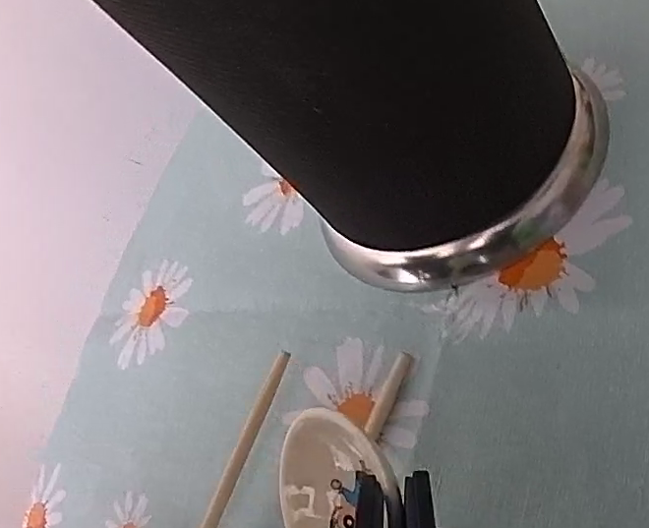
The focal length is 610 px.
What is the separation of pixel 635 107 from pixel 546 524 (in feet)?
0.475

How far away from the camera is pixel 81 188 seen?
4.735 ft

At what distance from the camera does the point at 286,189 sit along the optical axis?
282mm

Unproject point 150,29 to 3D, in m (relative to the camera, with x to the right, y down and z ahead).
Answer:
(-0.045, -0.060, 0.141)

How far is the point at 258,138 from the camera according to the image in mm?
174

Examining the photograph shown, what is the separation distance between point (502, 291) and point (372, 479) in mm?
89

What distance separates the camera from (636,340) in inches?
5.80

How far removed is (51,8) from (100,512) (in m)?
1.476

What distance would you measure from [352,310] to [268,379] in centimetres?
4.1

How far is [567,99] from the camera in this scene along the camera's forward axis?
184 millimetres

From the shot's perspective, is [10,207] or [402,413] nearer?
[402,413]

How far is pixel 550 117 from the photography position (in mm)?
176

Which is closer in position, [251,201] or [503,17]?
[503,17]

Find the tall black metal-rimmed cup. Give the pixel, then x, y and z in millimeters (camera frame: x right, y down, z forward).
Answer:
(317, 18), at (-3, -57, 131)

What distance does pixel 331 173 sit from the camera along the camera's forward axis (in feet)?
0.584

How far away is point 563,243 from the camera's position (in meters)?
0.179

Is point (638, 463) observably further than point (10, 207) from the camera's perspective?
No

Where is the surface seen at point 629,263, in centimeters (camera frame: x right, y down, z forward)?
(8.9, -0.2, 16.1)
